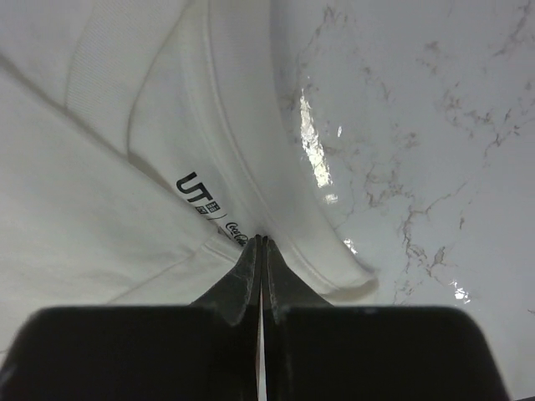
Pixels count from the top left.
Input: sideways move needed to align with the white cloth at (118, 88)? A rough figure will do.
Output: left: 5 cm
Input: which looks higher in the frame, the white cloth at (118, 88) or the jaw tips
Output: the white cloth at (118, 88)
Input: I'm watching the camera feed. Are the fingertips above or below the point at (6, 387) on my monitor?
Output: above
